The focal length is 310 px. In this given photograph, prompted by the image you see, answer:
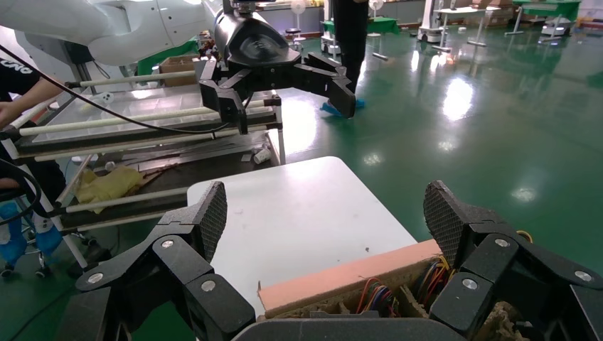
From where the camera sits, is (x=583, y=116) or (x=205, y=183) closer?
(x=205, y=183)

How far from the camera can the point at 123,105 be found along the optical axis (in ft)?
4.897

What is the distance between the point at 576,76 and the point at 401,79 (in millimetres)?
2299

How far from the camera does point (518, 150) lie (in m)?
2.573

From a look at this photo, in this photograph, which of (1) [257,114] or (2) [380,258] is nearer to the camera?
(2) [380,258]

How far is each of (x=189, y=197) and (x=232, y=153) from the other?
843 millimetres

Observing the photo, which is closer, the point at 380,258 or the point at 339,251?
the point at 380,258

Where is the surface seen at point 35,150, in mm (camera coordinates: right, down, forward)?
(-1056, -91, 1209)

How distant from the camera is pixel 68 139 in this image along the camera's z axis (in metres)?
1.225

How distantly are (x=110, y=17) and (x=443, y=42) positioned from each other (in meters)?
6.229

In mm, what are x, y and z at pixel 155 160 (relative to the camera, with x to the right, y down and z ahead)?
(-867, -80, 1802)

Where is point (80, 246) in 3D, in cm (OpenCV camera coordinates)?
(-136.6, 44.2, 187.8)

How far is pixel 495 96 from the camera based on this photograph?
11.655 feet

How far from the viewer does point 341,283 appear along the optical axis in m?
0.406

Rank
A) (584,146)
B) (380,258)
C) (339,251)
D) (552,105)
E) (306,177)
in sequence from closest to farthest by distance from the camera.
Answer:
(380,258), (339,251), (306,177), (584,146), (552,105)

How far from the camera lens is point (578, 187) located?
7.063 ft

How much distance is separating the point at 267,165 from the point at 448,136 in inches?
74.46

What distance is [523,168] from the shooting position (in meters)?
2.363

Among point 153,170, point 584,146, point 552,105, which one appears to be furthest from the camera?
point 552,105

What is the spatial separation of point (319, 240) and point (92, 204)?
1211mm

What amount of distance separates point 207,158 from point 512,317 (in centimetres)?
167.9

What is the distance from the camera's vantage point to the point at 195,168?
1.728 m

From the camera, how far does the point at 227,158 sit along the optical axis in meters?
1.807
